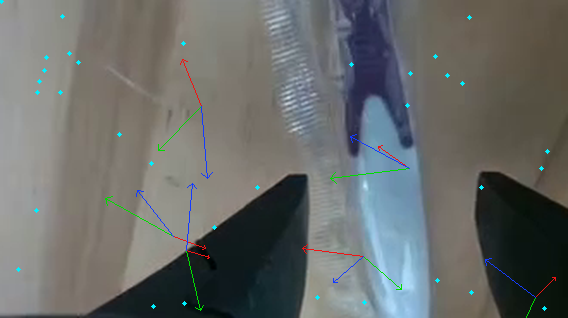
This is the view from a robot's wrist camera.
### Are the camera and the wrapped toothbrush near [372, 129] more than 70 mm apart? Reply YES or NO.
YES

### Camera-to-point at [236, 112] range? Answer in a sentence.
By my estimate, the point at [236, 112] is 112 mm from the camera.

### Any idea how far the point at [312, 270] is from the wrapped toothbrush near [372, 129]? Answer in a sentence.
As the crow flies, the point at [312, 270] to the wrapped toothbrush near [372, 129] is 38 mm.

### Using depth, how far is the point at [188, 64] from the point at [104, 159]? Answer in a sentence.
distance from the point at [188, 64] to the point at [104, 159] is roughly 29 mm

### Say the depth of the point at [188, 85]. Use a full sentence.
The camera's distance to the point at [188, 85] comes out to 111 mm.

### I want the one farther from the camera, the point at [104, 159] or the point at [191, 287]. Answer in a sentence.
From the camera's viewpoint, the farther of the point at [104, 159] and the point at [191, 287] is the point at [104, 159].

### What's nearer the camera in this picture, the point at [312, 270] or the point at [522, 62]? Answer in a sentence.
Comparing the point at [312, 270] with the point at [522, 62], the nearer to the camera is the point at [522, 62].

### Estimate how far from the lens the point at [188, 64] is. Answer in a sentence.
From the viewpoint of this photo, the point at [188, 64] is 109 mm away.

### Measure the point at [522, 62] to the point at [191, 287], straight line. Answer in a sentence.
The straight-line distance between the point at [522, 62] and the point at [191, 287] is 71 mm.

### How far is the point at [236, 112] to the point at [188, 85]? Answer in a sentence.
Measured in 3D, the distance from the point at [236, 112] to the point at [188, 85] is 11 mm.

